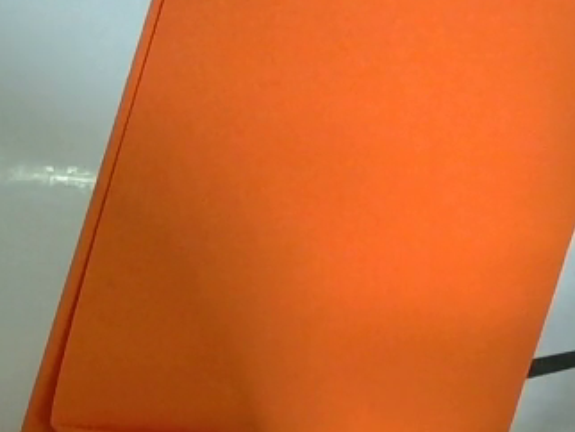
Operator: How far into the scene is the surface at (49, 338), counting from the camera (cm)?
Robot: 6.8cm
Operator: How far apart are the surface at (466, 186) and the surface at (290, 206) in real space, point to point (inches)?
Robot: 1.5in
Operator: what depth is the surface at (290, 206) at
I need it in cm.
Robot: 8.7cm
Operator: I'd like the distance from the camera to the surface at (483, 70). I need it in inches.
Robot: 4.3in
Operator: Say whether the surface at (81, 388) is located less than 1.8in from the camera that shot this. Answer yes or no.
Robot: No
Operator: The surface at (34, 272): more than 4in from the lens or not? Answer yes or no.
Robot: No
